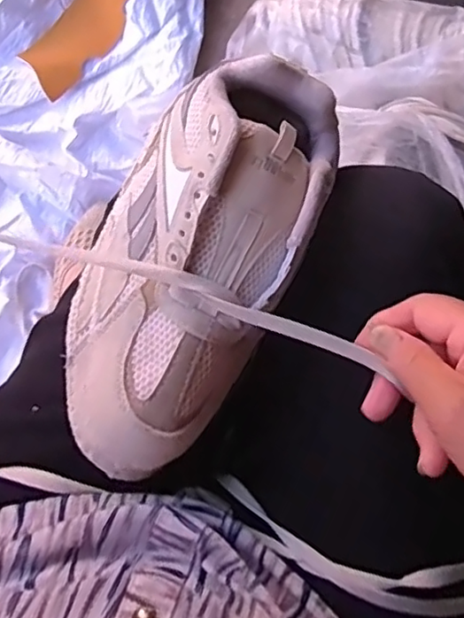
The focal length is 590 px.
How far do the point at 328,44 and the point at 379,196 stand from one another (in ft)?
1.220

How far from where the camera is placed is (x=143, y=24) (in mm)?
778

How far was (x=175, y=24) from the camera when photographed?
30.72 inches

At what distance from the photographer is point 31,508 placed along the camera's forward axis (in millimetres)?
364

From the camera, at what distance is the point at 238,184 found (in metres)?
0.318

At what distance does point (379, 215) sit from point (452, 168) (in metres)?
0.135

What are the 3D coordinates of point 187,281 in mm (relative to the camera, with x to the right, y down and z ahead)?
(-24, -19, 329)

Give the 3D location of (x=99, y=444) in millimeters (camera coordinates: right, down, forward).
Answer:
(-70, 64, 353)

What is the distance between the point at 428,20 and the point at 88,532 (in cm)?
63.0

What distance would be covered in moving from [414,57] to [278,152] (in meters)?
0.419

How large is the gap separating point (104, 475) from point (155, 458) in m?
0.033

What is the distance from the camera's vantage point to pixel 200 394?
0.345m

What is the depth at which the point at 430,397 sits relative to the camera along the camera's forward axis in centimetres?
28.4

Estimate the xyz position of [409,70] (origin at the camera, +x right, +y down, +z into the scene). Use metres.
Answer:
(0.209, -0.277, 0.631)

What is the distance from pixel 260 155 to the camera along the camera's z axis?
12.43 inches

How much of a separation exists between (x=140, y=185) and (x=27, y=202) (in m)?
0.483

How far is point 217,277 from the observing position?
0.331 meters

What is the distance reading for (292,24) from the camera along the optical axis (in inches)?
27.27
